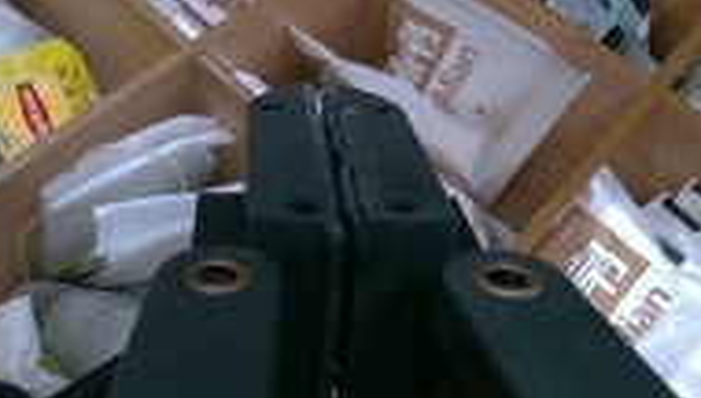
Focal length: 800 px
| depth diff the yellow-tagged bag at [31, 86] - the spot at [485, 292] | 78 mm |
| depth diff the spot at [201, 49] - the spot at [617, 385] | 90 mm |
| depth diff the spot at [680, 326] - the spot at [46, 259] | 26 mm |
| the spot at [127, 230] depth value | 134 mm |
